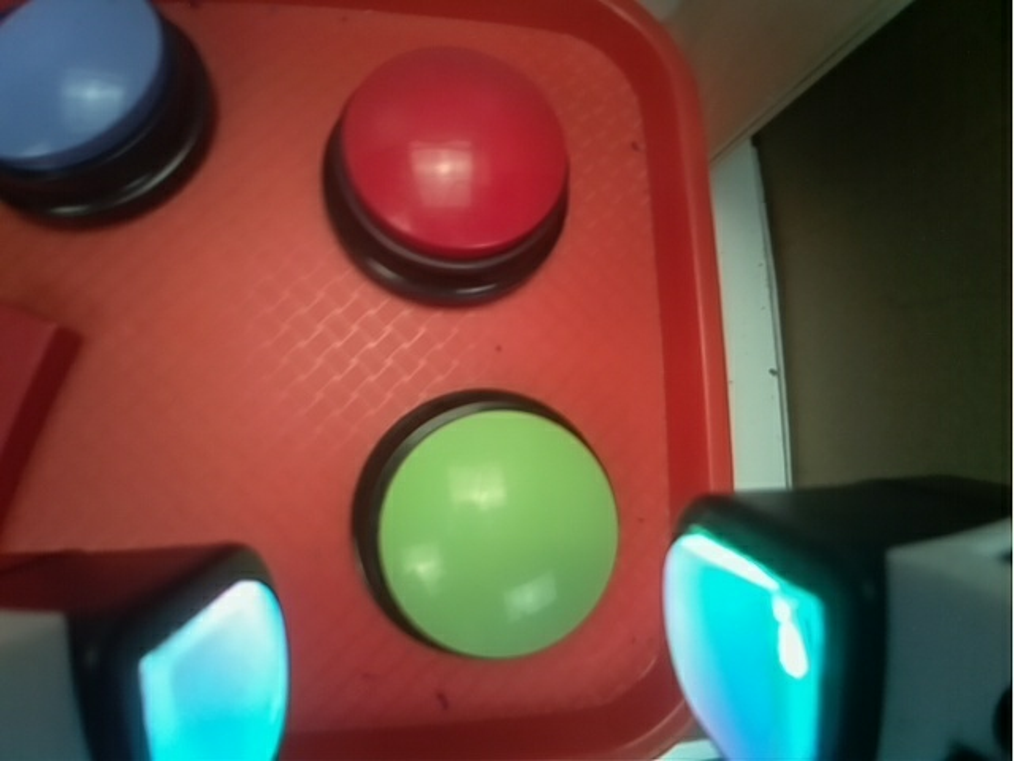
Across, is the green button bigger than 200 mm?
No.

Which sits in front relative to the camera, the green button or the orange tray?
The green button is the nearer one.

